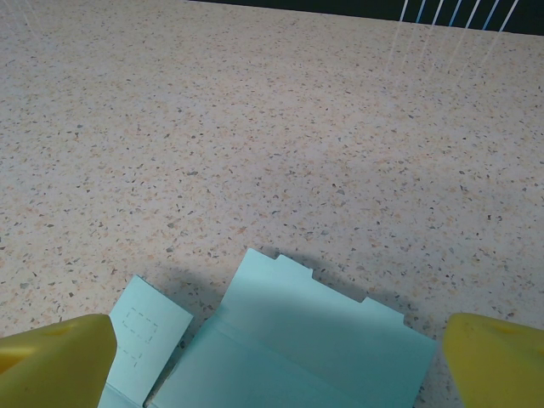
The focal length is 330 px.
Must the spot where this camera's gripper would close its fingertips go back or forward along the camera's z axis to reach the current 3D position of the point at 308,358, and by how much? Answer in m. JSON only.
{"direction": "forward", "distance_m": 0.055}

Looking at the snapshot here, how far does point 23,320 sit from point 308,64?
0.298 metres

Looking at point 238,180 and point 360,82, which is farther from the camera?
point 360,82

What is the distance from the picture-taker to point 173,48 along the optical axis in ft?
1.109

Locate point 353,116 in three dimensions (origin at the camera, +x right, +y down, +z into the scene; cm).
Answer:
(6.6, -7.5, 27.2)

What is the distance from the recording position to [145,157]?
23.9cm

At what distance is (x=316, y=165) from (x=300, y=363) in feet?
0.443

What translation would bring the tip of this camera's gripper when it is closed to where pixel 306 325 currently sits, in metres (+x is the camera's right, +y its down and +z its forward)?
(0.014, 0.020, 0.060)

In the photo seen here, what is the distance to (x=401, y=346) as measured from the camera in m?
0.145

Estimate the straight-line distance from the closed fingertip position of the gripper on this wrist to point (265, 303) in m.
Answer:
0.068

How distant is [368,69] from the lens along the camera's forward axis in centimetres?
31.8

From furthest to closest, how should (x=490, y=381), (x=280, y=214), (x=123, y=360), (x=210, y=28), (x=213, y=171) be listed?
(x=210, y=28) → (x=213, y=171) → (x=280, y=214) → (x=123, y=360) → (x=490, y=381)

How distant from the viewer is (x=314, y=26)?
372 millimetres

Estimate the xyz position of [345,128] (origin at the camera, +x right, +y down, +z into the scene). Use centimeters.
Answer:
(5.7, -6.2, 26.2)

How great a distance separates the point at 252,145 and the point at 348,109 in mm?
91

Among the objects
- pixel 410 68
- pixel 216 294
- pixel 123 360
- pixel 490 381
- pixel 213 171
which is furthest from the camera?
pixel 410 68

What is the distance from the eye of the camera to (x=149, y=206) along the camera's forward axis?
21.2 centimetres

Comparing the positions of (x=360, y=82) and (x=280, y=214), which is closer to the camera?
(x=280, y=214)

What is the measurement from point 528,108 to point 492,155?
0.081 meters

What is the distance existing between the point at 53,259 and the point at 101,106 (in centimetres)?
14.6

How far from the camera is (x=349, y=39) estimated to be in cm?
35.5

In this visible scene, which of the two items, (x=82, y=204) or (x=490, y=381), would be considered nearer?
(x=490, y=381)

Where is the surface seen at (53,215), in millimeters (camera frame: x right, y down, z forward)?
(-138, 5, 206)

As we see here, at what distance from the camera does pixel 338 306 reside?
0.154 metres

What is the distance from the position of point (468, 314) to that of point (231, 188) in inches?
6.43

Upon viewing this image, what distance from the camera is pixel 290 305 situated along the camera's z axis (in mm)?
157

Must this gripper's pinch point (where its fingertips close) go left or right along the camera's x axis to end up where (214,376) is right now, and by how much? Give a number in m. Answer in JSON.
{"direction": "left", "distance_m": 0.028}
